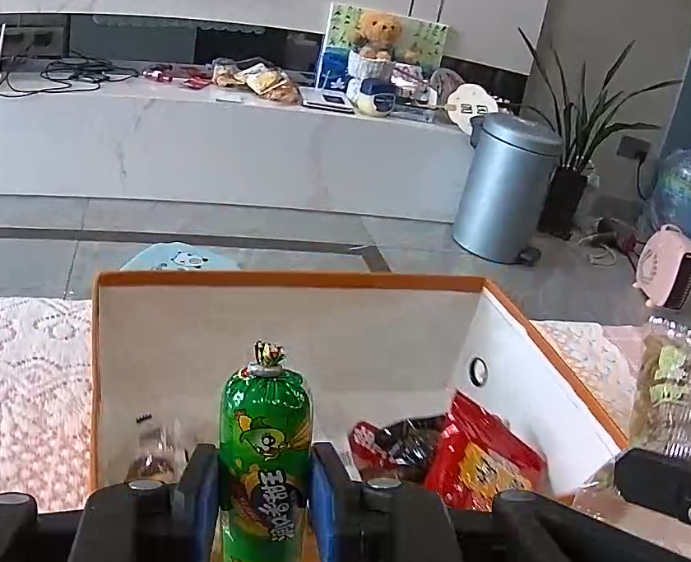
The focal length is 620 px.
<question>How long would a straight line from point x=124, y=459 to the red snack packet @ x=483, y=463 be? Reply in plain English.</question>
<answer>Just about 23 centimeters.</answer>
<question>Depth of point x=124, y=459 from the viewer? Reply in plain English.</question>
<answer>Its depth is about 37 centimeters.</answer>
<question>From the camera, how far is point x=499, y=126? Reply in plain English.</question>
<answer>About 166 centimeters from the camera.</answer>
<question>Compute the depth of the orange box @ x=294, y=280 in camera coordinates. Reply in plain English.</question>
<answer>I'd estimate 41 centimeters.</answer>
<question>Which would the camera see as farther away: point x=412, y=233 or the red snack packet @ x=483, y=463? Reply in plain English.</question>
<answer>Looks like point x=412, y=233.</answer>
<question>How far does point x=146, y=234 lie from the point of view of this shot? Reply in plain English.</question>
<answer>About 149 centimeters from the camera.</answer>
